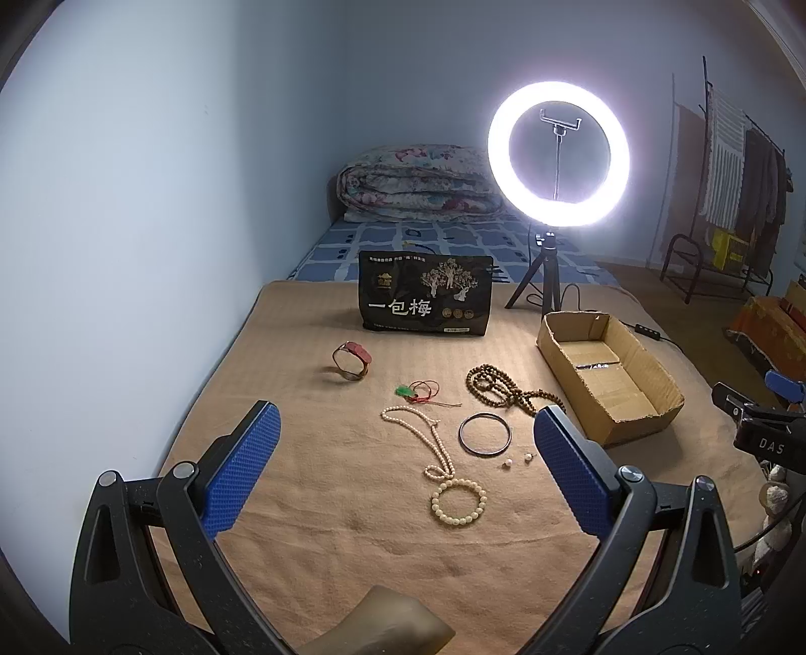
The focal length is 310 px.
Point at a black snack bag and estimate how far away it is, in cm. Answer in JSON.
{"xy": [426, 301], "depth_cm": 54.9}
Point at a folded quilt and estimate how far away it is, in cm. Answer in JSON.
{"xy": [418, 184], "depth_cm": 117.5}
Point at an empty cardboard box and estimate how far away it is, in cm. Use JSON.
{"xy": [612, 376], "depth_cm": 44.9}
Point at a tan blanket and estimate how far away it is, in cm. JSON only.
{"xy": [353, 554], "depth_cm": 24.4}
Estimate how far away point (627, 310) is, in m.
0.650
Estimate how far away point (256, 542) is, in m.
0.240
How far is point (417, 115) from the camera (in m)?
1.371
